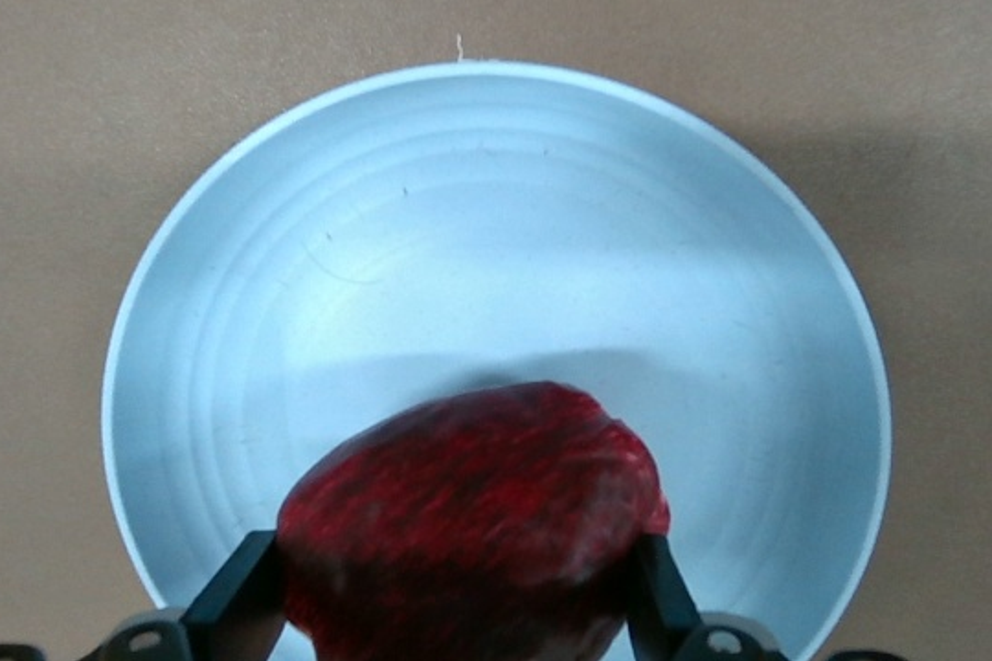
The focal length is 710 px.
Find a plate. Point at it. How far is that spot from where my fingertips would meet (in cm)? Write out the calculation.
Where the fingertips would meet: at (455, 585), depth ≈ 16.4 cm
Plate: at (439, 230), depth ≈ 18.5 cm
Ahead = object depth − fingertip depth = 18.5 − 16.4 = 2.1 cm
Right of the fingertips ≈ -0.5 cm
Down from the fingertips ≈ -8.4 cm
Distance = √(ahead² + right² + down²) = √(2.1² + (-0.5)² + (-8.4)²) = 8.7 cm
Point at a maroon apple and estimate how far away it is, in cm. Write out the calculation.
Pixel: (454, 542)
Opposite edges: (317, 656), (657, 474)
Span in the image = √((657 − 317)² + (656 − 474)²) = 386 px
True span ≈ 7.4 cm
Depth = focal length × true span ÷ span in the image = 710 × 7.4 ÷ 386 = 13.6 cm
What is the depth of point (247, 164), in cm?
16.9
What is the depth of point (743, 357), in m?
0.19
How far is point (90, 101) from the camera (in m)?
0.19
